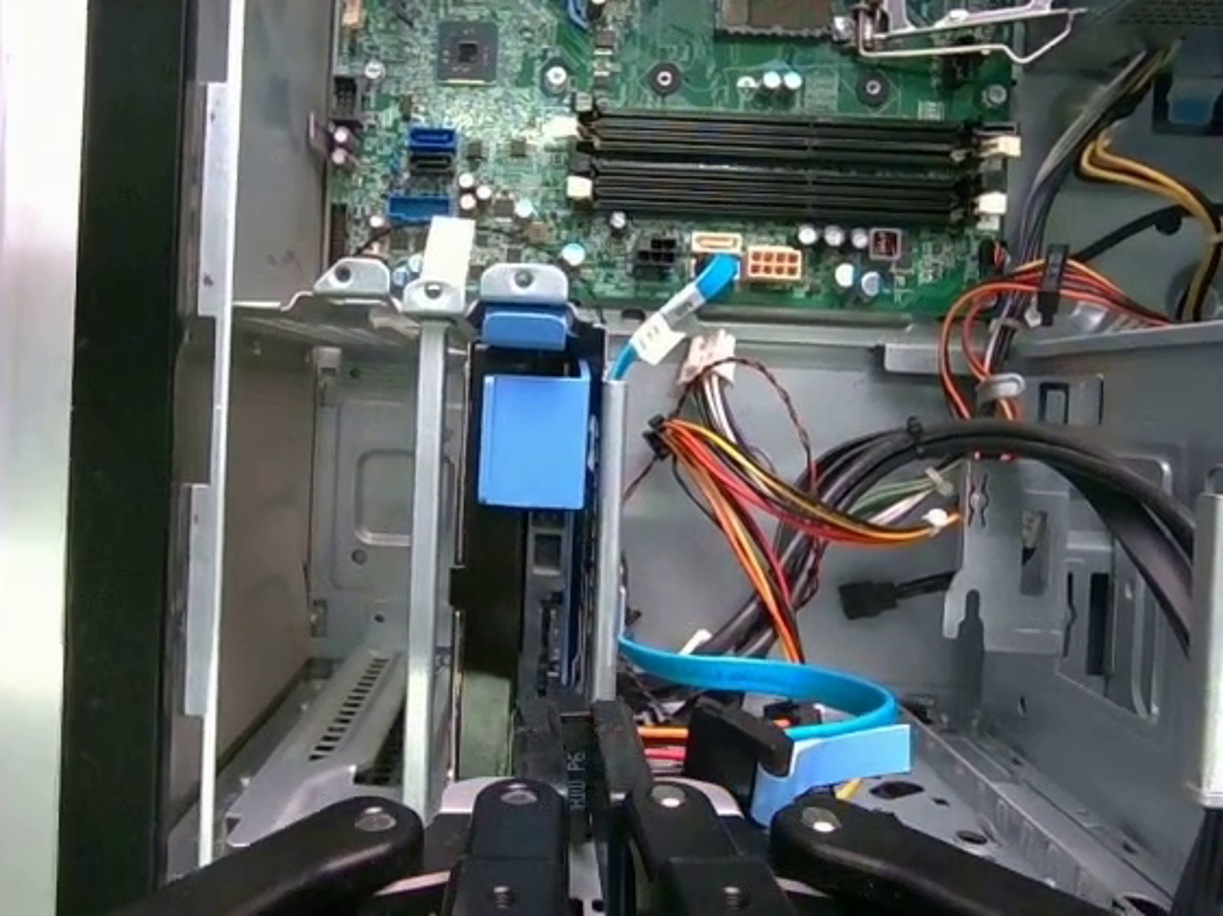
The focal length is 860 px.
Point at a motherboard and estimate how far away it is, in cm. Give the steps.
Location: (603, 66)
Opposite edges: (334, 93), (1010, 93)
Apparent span = 1010 - 334 = 676 px
Real span: about 24.6 cm
Distance = focal length * real span / apparent span = 860 * 24.6 / 676 = 31.3 cm
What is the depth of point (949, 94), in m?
0.313
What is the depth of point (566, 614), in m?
0.181
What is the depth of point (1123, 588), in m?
0.309
